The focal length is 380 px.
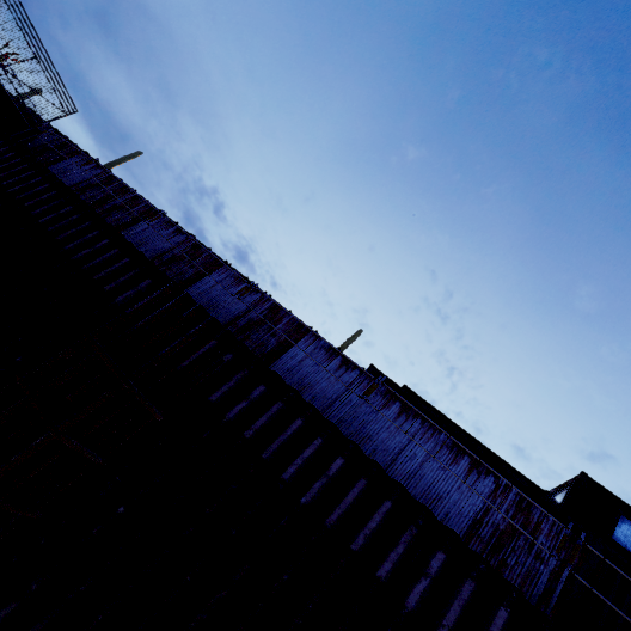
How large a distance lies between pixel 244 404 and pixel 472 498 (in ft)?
17.7

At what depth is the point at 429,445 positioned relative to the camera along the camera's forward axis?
8.90 m

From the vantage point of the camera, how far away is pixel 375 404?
9.57 metres

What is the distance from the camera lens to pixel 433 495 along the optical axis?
824 cm

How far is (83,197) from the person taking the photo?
1538 centimetres

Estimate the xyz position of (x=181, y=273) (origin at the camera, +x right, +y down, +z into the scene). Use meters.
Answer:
(-4.34, -1.36, 12.70)

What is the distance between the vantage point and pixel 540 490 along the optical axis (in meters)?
12.6

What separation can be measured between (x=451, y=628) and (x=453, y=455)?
405 centimetres

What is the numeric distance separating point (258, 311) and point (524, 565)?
883 cm

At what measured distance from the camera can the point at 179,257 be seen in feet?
43.1

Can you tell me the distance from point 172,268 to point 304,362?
5724mm

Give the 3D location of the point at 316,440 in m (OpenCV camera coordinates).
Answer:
(0.01, 2.17, 6.63)

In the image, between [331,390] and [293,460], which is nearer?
[293,460]

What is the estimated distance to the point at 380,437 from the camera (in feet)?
29.7

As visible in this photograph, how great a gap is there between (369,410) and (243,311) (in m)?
4.82

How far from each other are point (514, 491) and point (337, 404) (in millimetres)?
4418

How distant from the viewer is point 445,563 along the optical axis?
5.48m

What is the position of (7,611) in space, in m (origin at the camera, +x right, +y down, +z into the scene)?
(-4.17, 4.03, 5.48)

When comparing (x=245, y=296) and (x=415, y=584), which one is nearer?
(x=415, y=584)

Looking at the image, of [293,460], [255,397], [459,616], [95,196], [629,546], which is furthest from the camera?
[95,196]

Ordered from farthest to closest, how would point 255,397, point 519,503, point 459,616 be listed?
1. point 519,503
2. point 255,397
3. point 459,616

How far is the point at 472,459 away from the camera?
8.63 meters

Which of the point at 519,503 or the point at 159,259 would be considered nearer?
the point at 519,503
